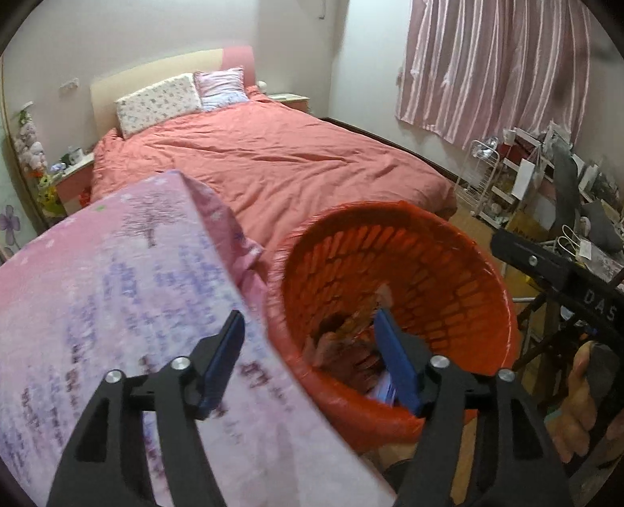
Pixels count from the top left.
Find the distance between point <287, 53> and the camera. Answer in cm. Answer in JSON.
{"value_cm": 190.7}
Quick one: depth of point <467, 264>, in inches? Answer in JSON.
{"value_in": 10.9}
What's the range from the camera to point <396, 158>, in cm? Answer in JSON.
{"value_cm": 101.2}
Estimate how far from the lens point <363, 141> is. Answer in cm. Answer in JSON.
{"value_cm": 115.6}
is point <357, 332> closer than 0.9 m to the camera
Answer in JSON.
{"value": true}
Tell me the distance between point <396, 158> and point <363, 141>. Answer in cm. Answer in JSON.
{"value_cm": 23.5}
